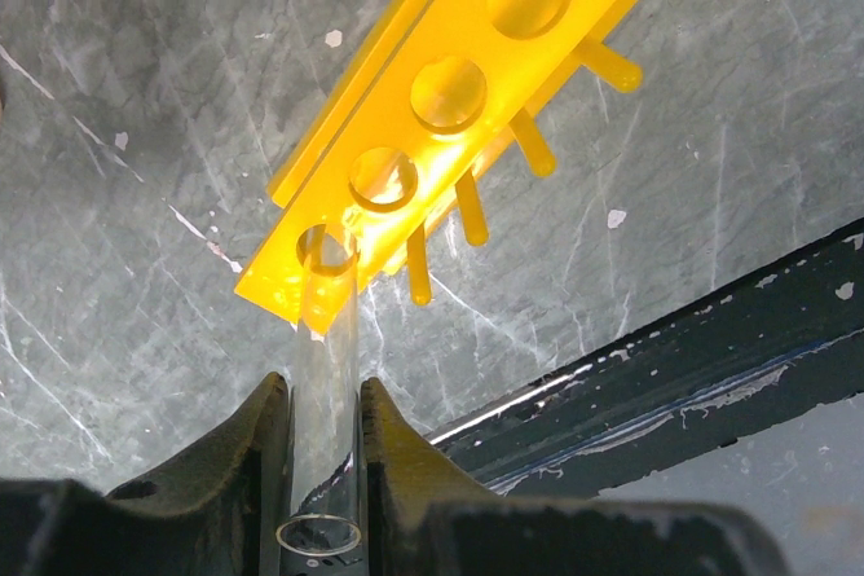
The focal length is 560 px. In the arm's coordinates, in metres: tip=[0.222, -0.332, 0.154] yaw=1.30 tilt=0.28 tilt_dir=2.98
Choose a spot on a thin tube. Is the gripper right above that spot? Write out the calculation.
Thin tube: pixel (320, 524)
Where the gripper would land: (328, 379)
Gap right in the image ≈ 0.001 m
Gap up in the image ≈ -0.001 m
Image right, in the arm's axes = (cos(yaw), sin(yaw)) = (cos(1.30), sin(1.30)) = (0.267, 0.964)
Image up, in the arm's axes = (-sin(yaw), cos(yaw)) = (-0.964, 0.267)
Move = gap right × image right + gap up × image up = 0.001 × (0.267, 0.964) + (-0.001) × (-0.964, 0.267) = (0.001, 0.001) m
New position = tip + move = (0.222, -0.332) + (0.001, 0.001) = (0.223, -0.331) m
Length of the move = √(0.001² + 0.001²) = 0.001 m
Lined up (within 0.02 m)? 0.001 < 0.02, so yes
